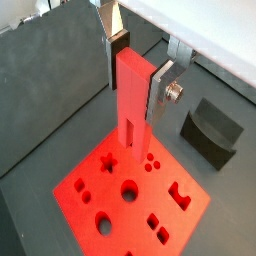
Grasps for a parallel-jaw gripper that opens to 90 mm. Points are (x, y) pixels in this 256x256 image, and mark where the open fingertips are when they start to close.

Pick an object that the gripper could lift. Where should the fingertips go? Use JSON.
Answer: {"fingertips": [[179, 131], [200, 124]]}

